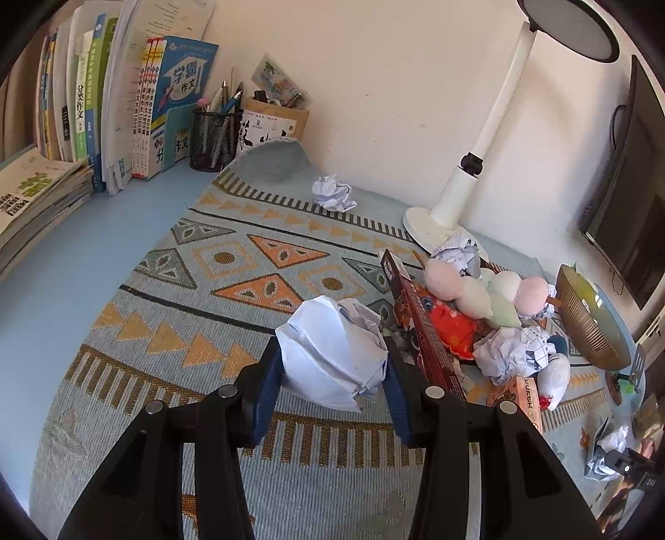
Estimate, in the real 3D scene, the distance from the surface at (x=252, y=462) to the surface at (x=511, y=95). about 50.3 cm
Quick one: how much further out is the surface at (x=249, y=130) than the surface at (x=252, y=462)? about 19.2 cm
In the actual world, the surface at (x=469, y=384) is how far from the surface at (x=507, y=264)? about 35.2 cm
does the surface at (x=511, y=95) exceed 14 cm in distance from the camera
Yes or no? yes
